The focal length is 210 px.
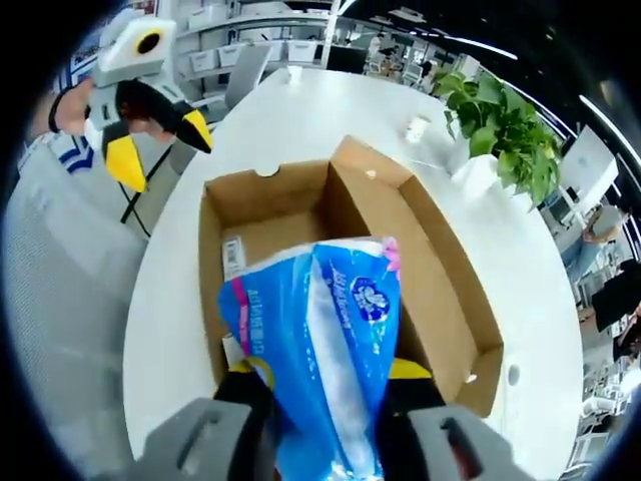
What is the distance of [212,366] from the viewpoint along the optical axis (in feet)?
0.380

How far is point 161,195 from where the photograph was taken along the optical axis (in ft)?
3.964

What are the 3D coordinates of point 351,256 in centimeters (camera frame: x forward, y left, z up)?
(8.9, -0.9, 0.1)

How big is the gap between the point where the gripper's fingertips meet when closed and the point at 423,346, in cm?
6.6

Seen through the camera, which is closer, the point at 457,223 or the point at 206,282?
the point at 206,282

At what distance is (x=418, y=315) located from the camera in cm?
16.3

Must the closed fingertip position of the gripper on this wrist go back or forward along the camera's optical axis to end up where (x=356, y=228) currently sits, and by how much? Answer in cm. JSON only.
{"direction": "forward", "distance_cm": 8.7}

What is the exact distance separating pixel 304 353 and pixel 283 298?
2.2 cm

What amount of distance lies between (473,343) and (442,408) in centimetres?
23.2

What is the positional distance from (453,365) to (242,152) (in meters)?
0.474

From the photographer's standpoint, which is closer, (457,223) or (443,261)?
(443,261)

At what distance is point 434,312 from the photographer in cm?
18.5

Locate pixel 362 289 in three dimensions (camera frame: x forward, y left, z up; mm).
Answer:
(83, -13, -13)

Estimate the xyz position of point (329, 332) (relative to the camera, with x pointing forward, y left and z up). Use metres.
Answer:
(0.074, 0.000, -0.027)

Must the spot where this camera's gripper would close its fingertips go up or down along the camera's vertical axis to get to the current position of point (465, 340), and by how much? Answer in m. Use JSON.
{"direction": "down", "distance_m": 0.044}

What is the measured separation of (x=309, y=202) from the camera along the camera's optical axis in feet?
0.932

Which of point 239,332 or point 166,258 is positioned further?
point 166,258

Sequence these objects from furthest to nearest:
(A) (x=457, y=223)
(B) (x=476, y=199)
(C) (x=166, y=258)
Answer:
1. (B) (x=476, y=199)
2. (A) (x=457, y=223)
3. (C) (x=166, y=258)

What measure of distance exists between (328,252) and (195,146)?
168 mm

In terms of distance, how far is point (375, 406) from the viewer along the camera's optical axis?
0.202ft

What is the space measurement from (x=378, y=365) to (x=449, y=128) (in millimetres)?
637

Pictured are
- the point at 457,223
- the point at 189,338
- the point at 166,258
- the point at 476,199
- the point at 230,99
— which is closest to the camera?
the point at 189,338

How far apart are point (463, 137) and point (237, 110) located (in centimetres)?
60.9

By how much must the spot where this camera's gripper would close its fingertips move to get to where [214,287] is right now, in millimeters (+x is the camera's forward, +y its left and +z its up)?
(48, 118, 28)

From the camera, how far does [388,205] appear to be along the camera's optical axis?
0.256 meters

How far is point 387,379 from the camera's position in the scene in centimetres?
6.9

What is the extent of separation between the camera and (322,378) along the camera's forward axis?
0.214 feet
